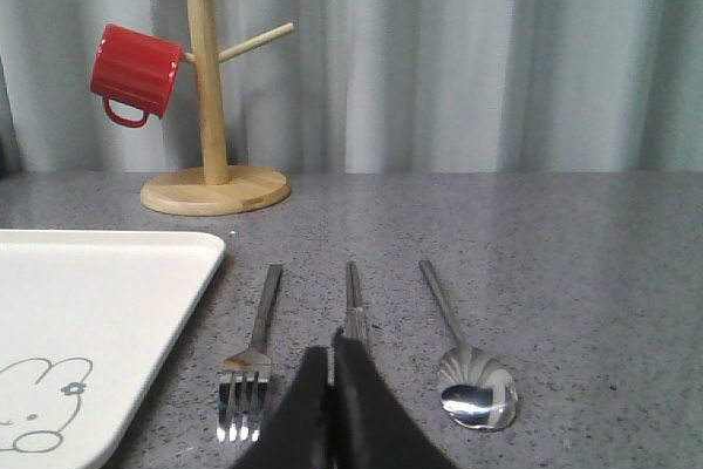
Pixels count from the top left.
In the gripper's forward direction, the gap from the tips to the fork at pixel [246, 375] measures 13.0 cm.
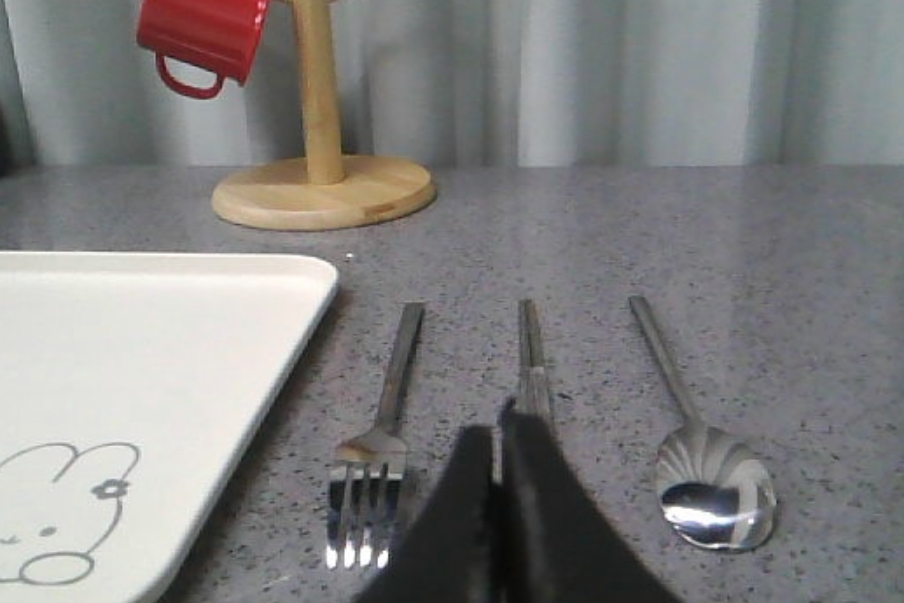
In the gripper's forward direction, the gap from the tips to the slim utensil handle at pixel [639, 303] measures 28.6 cm.
